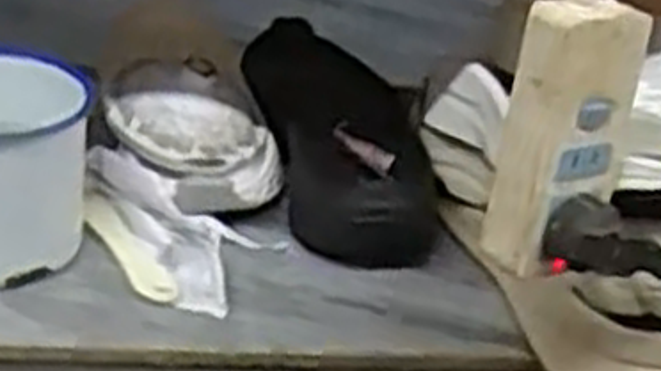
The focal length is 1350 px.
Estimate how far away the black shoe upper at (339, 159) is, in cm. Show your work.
Opposite edges: (301, 17), (380, 270)
True size ≈ 17.3 cm
Size in the image = √((380 - 301)² + (270 - 17)²) = 265 px
Distance = focal length × true size / size in the image = 1350 × 17.3 / 265 = 88.1 cm
